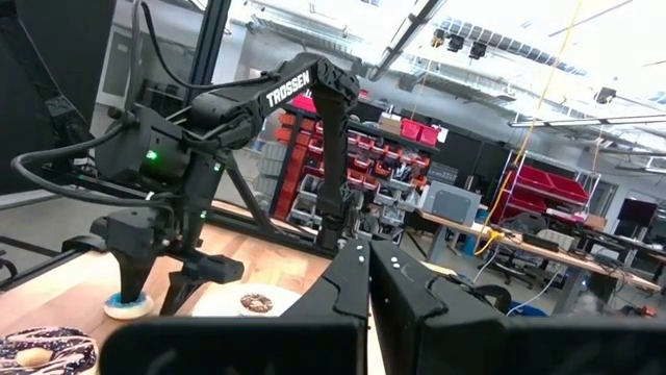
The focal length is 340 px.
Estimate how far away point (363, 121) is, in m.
2.557
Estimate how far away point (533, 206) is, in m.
3.587
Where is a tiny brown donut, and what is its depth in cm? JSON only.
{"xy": [255, 301], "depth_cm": 46.4}
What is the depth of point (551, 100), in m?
4.428
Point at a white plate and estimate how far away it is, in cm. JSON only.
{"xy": [219, 303], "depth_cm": 44.3}
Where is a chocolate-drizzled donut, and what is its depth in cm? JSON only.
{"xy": [54, 350], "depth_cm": 28.1}
